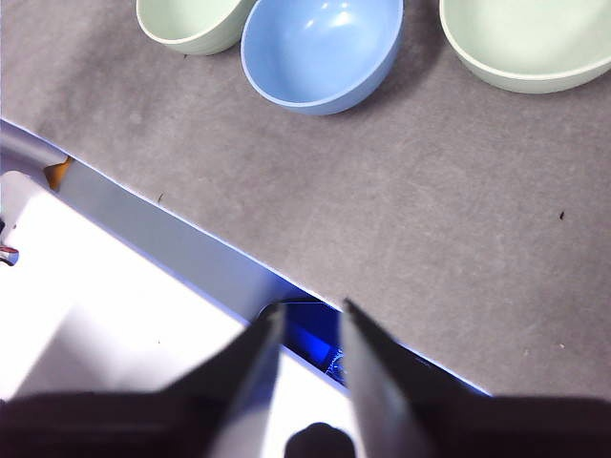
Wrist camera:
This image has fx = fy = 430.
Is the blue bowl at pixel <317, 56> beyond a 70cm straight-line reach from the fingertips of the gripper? no
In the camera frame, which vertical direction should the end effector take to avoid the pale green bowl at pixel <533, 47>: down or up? down
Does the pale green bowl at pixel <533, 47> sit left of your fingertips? no
